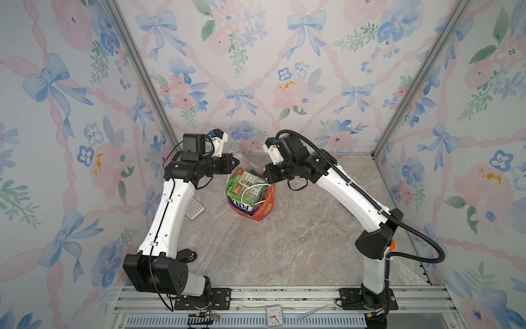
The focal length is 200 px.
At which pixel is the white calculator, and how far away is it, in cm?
(194, 209), 98.2 cm
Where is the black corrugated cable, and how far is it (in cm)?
(333, 158), 53.5 cm
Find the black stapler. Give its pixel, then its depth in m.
(186, 255), 0.806 m
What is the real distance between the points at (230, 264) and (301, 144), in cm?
57.9
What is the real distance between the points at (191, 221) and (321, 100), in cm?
85.6
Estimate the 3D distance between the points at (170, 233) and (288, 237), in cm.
58.3
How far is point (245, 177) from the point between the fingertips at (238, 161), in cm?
7.3
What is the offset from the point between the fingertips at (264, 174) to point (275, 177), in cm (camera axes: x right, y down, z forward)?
3.8, 0.9, -9.5
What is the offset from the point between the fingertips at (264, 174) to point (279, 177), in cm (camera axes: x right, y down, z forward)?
5.0, 1.0, -9.4
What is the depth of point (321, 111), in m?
1.059
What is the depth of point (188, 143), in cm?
55.7
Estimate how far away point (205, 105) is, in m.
1.031
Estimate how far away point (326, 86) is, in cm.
96.0
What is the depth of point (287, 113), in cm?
106.4
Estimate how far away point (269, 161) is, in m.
1.196
